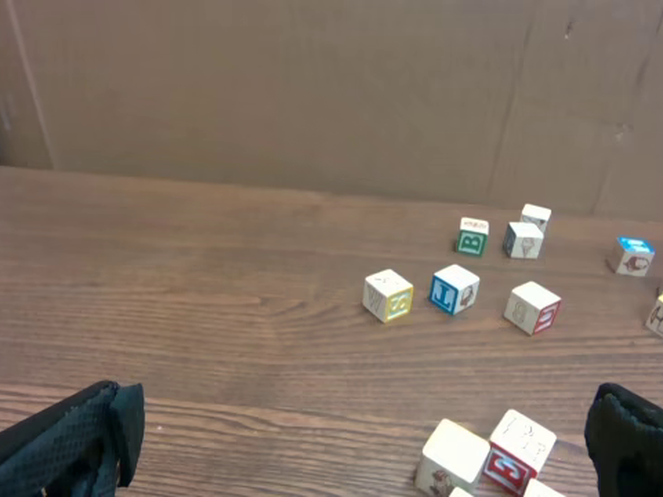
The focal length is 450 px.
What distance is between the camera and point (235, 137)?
62.6 centimetres

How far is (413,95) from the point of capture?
55.8 cm

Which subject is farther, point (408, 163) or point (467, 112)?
point (408, 163)

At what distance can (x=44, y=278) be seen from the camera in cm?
42.1

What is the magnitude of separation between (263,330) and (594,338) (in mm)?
281

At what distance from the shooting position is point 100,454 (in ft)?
0.28

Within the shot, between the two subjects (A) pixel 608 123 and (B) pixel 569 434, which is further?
(A) pixel 608 123

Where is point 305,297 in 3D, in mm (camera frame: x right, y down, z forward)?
(-23, 45, 410)

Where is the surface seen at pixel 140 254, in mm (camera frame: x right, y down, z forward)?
(-193, 6, 461)

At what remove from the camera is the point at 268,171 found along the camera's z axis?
0.64 metres

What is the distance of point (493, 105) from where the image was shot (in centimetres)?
54.8

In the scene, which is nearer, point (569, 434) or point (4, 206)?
point (569, 434)

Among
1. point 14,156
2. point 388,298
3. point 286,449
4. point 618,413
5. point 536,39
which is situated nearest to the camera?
point 618,413

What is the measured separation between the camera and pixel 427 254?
0.48 meters

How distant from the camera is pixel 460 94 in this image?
21.58 inches

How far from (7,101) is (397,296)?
0.64 meters

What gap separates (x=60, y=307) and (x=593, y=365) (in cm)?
44.0

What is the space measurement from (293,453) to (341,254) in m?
0.24

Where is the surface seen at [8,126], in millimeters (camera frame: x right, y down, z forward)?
(-476, -181, 677)

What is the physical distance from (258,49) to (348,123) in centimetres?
14.4

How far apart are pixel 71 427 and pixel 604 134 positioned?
0.63 m

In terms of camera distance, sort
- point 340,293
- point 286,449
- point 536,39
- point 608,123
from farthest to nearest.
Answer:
1. point 608,123
2. point 536,39
3. point 340,293
4. point 286,449

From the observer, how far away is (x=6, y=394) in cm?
30.3
